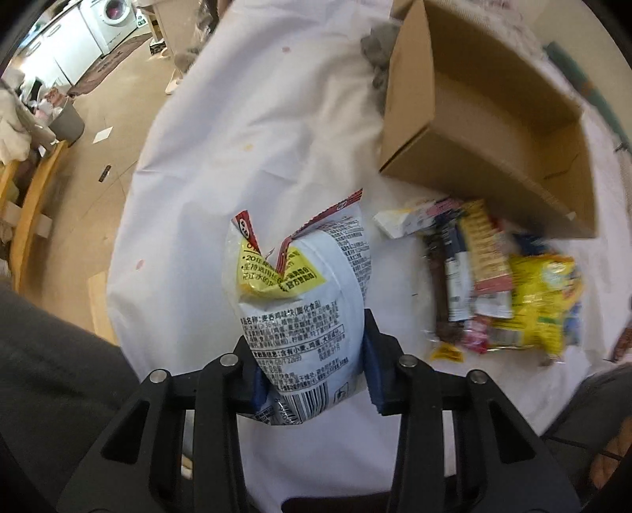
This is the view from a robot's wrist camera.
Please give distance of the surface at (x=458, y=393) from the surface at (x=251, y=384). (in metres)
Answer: It's about 0.073 metres.
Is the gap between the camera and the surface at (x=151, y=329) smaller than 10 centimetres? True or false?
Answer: false
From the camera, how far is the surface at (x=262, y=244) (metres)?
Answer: It's 0.183 metres away.
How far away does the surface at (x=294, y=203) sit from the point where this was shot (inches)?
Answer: 7.6 inches from the camera.
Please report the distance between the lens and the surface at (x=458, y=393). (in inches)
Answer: I'd estimate 2.6 inches.
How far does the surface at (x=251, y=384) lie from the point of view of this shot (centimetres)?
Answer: It's 7.3 centimetres away.
